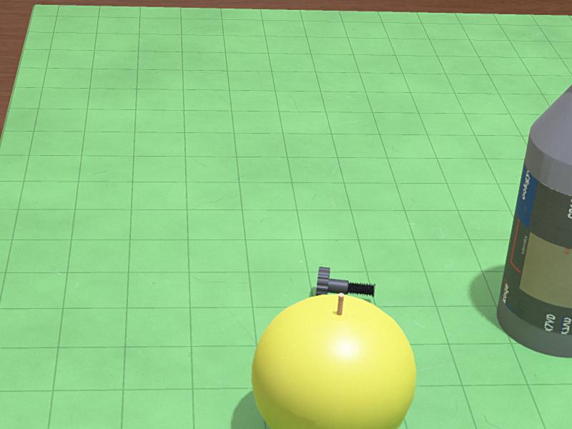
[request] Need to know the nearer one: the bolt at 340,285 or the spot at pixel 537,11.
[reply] the bolt at 340,285
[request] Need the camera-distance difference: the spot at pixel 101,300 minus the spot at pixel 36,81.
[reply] about -22.2 centimetres
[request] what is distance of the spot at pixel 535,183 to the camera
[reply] about 57.8 centimetres
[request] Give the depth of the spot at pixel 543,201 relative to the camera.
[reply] about 57.6 centimetres
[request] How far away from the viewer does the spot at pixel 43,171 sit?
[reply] about 74.4 centimetres
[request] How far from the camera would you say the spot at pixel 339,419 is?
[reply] about 50.1 centimetres
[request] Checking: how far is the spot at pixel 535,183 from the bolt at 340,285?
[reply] about 12.0 centimetres
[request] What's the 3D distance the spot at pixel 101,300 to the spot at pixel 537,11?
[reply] about 249.4 centimetres
